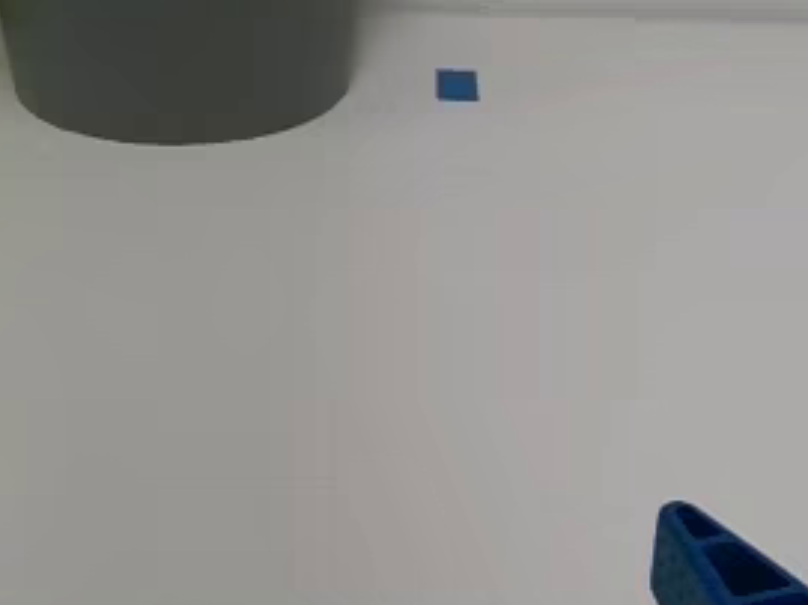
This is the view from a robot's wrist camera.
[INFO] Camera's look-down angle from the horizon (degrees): 32°
